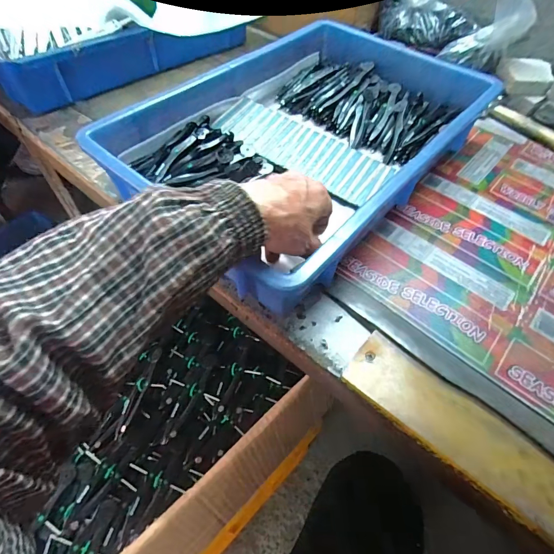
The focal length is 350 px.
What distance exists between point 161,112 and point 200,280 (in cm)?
29.4

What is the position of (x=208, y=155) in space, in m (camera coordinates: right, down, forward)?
(-0.078, -0.139, 0.404)

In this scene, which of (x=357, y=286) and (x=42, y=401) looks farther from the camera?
(x=357, y=286)

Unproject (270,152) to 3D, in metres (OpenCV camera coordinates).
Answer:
(-0.009, -0.155, 0.442)

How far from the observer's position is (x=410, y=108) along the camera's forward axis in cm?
49.2

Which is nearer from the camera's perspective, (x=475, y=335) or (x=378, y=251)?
(x=475, y=335)

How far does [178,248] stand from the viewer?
0.195 meters

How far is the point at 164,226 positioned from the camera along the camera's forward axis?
189mm

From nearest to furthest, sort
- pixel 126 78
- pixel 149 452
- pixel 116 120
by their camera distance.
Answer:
pixel 116 120
pixel 149 452
pixel 126 78

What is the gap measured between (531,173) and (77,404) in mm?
572

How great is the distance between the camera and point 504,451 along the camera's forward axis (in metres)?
0.269

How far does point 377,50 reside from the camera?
1.786ft

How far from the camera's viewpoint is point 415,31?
588mm

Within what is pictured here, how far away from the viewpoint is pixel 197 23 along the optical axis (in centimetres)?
58.2

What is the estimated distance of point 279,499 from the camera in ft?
2.589

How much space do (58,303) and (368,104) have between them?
470 mm

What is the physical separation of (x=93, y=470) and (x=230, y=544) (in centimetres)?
49.8

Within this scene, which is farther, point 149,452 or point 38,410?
point 149,452

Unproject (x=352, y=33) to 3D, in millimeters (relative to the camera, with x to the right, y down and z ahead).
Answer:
(118, -379, 551)

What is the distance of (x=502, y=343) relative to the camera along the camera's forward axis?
321mm

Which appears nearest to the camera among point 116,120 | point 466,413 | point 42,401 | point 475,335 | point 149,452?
point 42,401

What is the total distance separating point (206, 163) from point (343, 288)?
0.207m

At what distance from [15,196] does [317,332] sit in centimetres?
149.8
